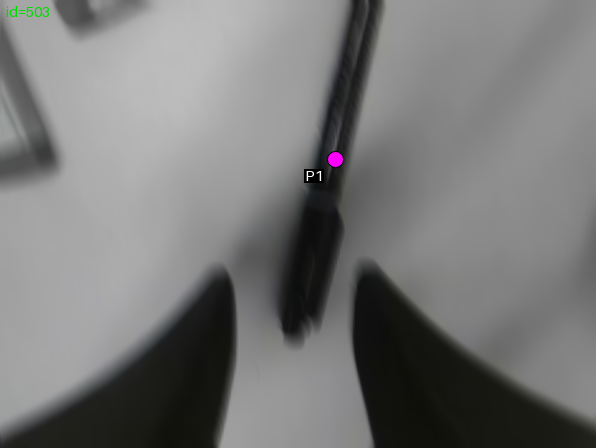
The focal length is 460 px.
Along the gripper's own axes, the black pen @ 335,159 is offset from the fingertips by 0.5 inches to the right, 1.3 inches up and 0.8 inches forward.
